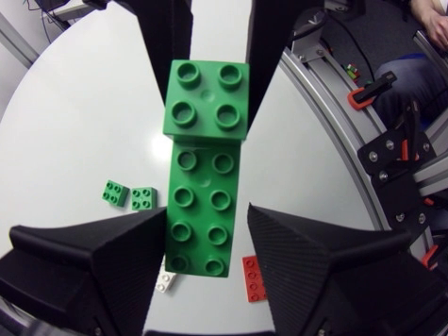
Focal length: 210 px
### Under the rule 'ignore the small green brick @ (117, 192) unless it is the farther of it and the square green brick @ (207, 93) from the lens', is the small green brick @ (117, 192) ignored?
No.

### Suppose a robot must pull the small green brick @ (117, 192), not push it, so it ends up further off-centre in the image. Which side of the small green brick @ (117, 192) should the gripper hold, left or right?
Left.

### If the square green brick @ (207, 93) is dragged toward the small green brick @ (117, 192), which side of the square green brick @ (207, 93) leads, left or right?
Left.

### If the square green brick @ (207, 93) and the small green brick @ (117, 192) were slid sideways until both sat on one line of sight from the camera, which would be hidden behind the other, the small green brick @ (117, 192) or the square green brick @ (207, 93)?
The small green brick.

